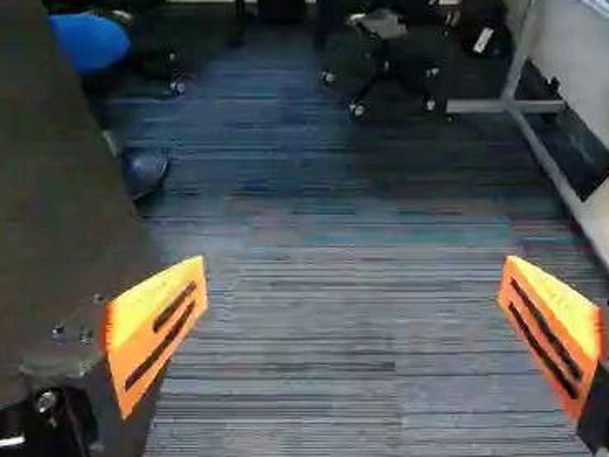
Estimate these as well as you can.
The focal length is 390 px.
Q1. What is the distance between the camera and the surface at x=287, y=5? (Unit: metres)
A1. 2.45

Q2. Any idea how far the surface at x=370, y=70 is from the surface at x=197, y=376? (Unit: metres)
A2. 1.72

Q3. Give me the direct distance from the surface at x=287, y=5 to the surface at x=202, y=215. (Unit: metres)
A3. 1.78

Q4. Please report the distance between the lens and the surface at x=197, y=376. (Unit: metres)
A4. 1.04

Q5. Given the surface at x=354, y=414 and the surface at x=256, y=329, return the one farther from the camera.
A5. surface at x=256, y=329

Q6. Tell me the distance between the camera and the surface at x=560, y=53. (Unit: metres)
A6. 1.61

